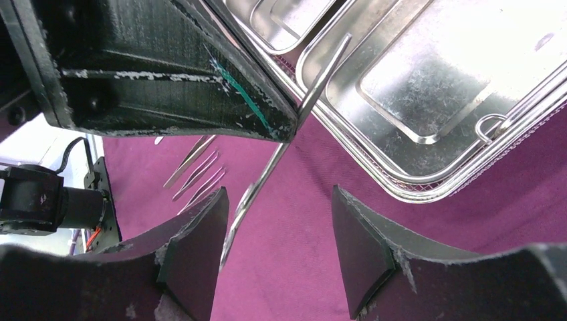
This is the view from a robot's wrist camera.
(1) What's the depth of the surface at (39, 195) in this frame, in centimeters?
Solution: The depth is 37.7cm.
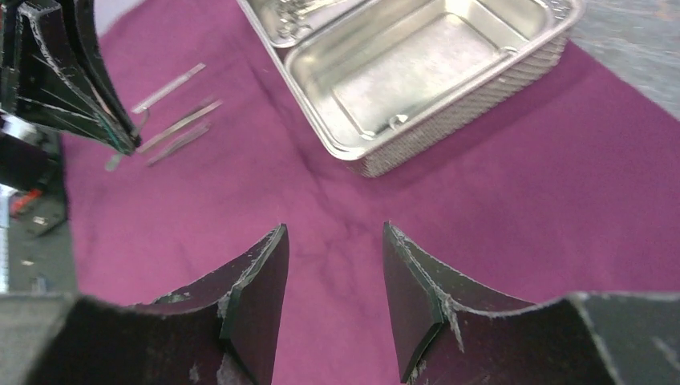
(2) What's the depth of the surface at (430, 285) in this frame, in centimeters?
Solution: The depth is 8.3cm.
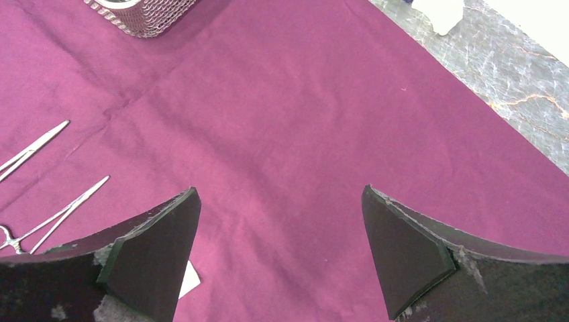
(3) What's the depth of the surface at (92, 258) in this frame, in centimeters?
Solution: The depth is 6.6cm.
